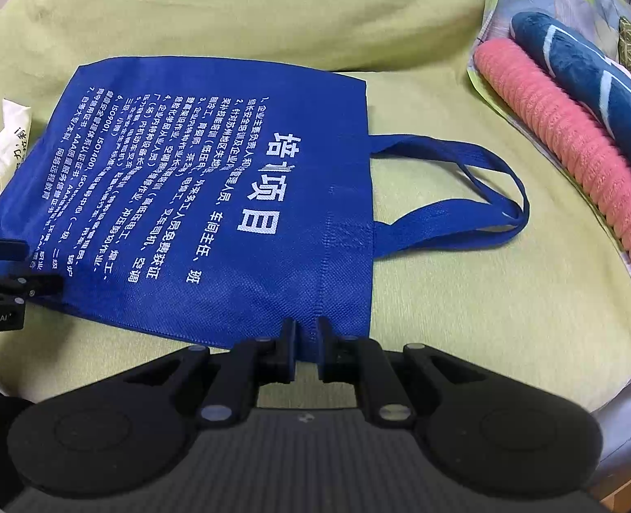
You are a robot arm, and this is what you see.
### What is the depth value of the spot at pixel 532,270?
19.1 cm

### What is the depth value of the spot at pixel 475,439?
4.5 cm

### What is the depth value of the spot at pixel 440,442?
4.6 cm

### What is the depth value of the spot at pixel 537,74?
29.5 cm

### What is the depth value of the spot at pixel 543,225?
22.2 cm

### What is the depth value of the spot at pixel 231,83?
27.4 cm

